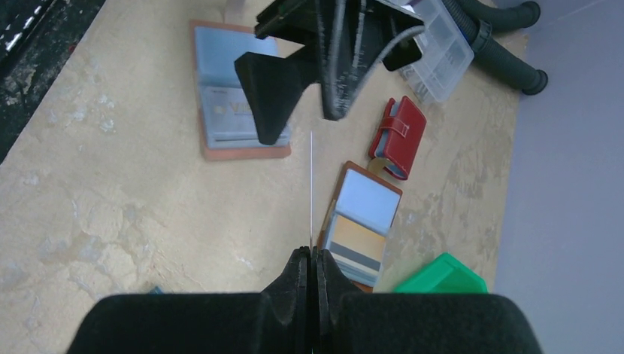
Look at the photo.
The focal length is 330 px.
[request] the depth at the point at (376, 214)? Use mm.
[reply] 451mm
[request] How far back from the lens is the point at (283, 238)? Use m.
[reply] 0.392m
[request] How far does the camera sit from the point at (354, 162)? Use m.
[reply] 0.459m
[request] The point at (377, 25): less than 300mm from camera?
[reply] Yes
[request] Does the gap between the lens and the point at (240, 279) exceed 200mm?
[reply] Yes
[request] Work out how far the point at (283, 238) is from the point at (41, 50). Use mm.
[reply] 298mm
